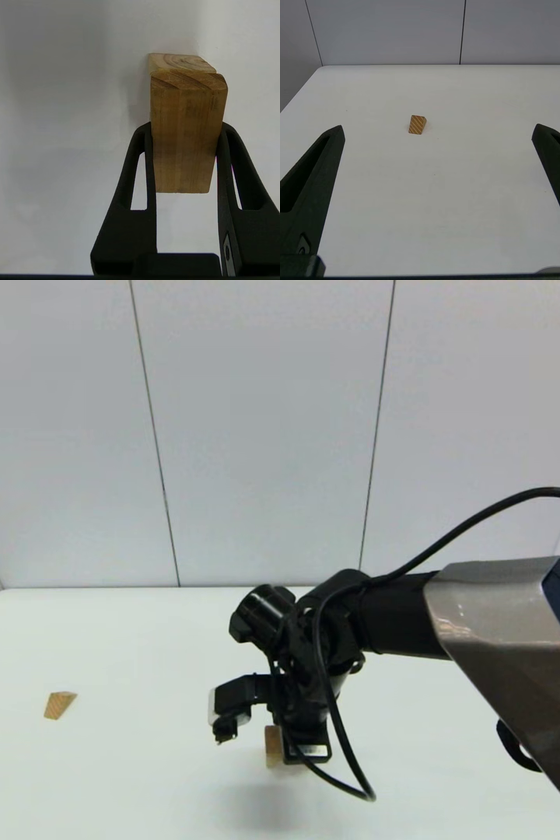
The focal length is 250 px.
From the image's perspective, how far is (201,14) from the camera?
0.18 m

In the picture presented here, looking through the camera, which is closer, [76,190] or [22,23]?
[22,23]

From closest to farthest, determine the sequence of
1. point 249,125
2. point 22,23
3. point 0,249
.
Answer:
point 22,23, point 249,125, point 0,249

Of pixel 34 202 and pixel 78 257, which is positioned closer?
pixel 34 202

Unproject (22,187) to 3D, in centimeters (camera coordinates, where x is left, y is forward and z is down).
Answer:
(10.2, 22.6, 4.1)

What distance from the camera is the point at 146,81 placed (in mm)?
197

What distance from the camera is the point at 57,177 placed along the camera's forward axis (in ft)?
0.74

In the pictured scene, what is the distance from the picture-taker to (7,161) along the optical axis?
21.2 centimetres

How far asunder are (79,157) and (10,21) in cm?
11.0

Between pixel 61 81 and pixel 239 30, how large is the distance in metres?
0.14

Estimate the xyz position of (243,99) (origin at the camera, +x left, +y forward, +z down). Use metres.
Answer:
(-0.091, 0.216, -0.036)

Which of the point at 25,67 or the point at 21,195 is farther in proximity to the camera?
the point at 21,195

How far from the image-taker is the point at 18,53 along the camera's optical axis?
176 mm

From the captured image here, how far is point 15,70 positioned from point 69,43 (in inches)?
1.68

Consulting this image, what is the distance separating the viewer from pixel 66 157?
21.9 centimetres

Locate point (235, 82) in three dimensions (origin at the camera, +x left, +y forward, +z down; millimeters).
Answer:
(-81, 207, -48)

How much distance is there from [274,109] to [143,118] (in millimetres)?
123

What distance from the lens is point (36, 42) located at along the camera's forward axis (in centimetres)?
17.4

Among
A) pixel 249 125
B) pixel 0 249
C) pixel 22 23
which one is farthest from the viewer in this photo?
pixel 0 249

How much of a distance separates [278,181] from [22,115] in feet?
0.87

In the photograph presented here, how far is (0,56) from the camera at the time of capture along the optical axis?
0.577 feet

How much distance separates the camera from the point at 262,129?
9.19 inches

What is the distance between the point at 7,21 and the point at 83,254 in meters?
0.23
